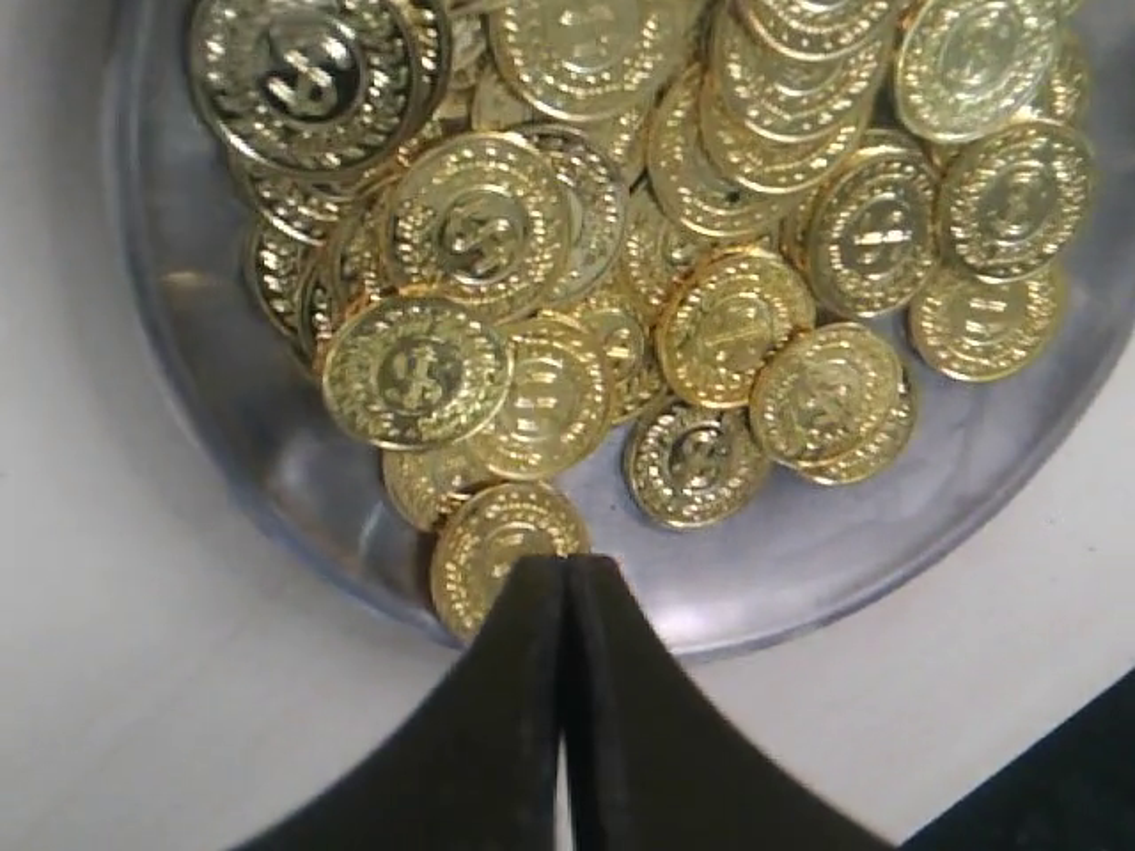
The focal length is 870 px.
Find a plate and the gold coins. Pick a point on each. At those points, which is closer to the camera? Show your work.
Plate: at (834, 555), depth: about 20.5 cm
Gold coins: at (736, 323), depth: about 17.8 cm
Depths: 17.8 < 20.5
Closer: gold coins
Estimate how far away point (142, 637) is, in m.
0.175
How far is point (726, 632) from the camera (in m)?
0.202
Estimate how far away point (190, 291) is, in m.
0.142
